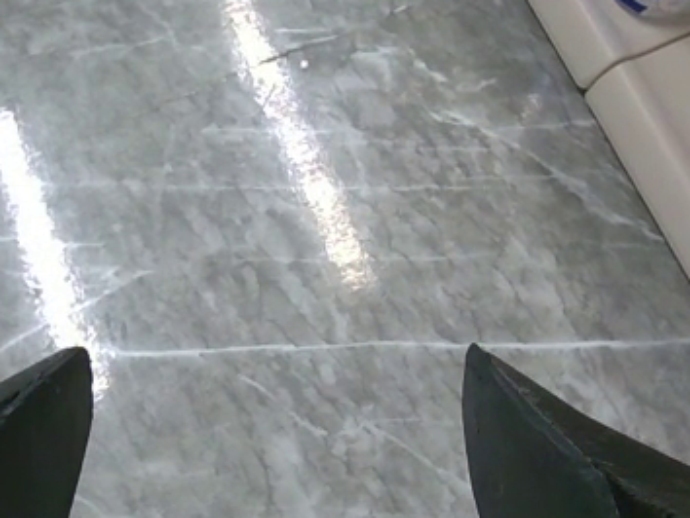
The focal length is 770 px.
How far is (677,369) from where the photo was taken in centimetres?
34.9

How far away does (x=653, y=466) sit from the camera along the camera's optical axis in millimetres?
90

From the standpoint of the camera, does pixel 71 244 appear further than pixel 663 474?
Yes

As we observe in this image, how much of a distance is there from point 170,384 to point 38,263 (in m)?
0.086

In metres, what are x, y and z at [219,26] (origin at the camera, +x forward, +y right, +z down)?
(0.382, -0.063, -0.116)

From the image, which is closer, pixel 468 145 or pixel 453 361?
pixel 453 361

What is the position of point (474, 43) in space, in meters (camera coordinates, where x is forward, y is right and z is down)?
(0.383, 0.063, -0.106)

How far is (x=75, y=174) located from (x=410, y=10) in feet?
0.603

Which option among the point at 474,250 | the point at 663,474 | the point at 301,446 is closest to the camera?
the point at 663,474

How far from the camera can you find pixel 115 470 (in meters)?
0.331

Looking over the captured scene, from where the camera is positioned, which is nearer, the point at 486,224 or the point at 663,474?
the point at 663,474

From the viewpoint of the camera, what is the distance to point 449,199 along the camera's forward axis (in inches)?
14.35

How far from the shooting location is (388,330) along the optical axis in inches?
13.74

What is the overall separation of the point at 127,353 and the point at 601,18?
26.5 centimetres

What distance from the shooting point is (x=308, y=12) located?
38.5cm

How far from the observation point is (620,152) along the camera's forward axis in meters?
0.362

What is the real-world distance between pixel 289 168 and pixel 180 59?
7.9cm

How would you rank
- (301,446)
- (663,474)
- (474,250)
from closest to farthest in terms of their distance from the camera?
(663,474) → (301,446) → (474,250)

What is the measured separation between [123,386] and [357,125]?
164 mm

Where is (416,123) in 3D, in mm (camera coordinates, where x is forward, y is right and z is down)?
(373, 34, -65)

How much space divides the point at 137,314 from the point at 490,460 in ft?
0.827

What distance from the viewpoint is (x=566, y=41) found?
14.50 inches

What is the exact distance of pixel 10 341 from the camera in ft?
1.122
